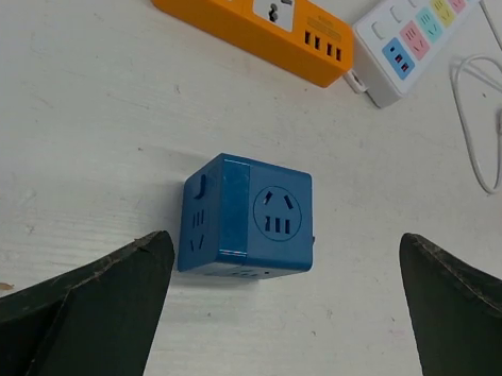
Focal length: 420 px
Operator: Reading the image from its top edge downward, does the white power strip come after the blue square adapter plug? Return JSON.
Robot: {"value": "no"}
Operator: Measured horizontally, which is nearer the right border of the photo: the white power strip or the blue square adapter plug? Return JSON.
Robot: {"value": "the white power strip"}
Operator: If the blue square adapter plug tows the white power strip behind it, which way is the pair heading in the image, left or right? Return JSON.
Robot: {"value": "left"}
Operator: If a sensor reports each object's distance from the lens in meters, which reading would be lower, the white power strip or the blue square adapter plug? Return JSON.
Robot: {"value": "the blue square adapter plug"}
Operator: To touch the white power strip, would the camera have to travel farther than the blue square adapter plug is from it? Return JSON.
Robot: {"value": "yes"}
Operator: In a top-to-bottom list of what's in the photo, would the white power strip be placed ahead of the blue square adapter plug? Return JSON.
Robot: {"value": "yes"}
